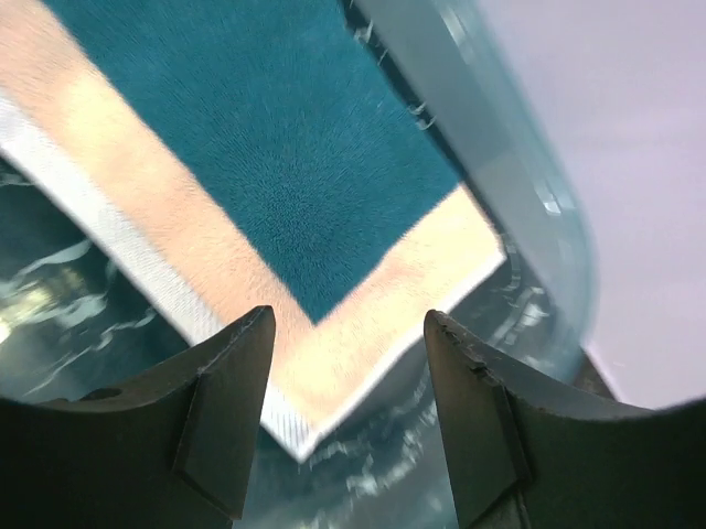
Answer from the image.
Between the surface at (x=633, y=324) and the surface at (x=472, y=268), the distance is 5.3 in.
Of the surface at (x=658, y=346) and the surface at (x=270, y=58), the one nearer the lens is the surface at (x=270, y=58).
The range from the camera to the surface at (x=225, y=346) is 4.1 in.
A straight line from the surface at (x=658, y=346) to the surface at (x=464, y=74) would be 9.0 in long.
In this image, the depth of the surface at (x=633, y=324) is roughly 11.7 in.
From the surface at (x=270, y=58) to the surface at (x=225, y=346) it is 6.9 in.
